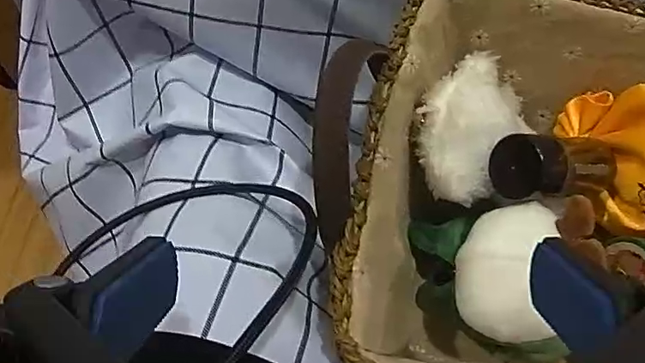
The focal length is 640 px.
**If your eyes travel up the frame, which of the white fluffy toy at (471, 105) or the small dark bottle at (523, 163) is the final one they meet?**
The white fluffy toy.

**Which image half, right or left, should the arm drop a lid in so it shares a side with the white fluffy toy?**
Right.

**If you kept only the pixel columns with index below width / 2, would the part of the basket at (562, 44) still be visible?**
No.

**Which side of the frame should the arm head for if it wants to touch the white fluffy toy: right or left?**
Right.

